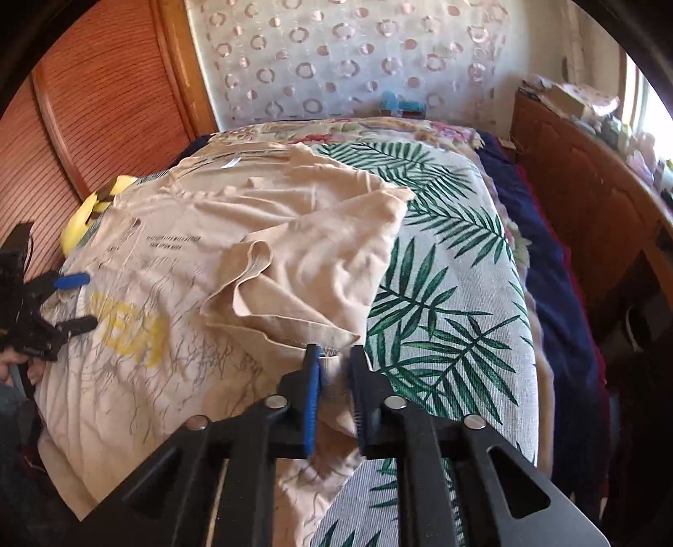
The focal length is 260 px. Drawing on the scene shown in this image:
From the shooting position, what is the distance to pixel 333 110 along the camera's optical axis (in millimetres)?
1669

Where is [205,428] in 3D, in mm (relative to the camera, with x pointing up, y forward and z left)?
(-43, 63, 39)

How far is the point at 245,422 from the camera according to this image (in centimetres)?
6.7

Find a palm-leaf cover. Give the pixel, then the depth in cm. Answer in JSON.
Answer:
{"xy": [442, 295], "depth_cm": 18.7}

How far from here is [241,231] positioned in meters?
0.263

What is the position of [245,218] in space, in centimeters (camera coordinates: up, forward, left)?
(7.8, 27.4, 10.1)

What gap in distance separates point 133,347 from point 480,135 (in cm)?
145.7

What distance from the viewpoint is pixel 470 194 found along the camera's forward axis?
259 mm

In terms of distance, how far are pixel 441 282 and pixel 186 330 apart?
214 millimetres

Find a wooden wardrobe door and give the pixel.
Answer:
(105,105)

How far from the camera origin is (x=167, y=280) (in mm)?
236

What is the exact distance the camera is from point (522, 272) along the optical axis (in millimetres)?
466

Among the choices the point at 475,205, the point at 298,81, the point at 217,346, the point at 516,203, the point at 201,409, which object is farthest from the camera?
the point at 298,81

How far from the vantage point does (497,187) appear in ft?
2.255

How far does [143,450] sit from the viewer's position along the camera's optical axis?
0.418ft

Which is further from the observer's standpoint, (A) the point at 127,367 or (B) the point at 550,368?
(B) the point at 550,368

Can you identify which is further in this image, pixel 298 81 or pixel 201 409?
pixel 298 81

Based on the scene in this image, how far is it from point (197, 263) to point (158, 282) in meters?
0.053

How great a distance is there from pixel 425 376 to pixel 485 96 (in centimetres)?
212.9
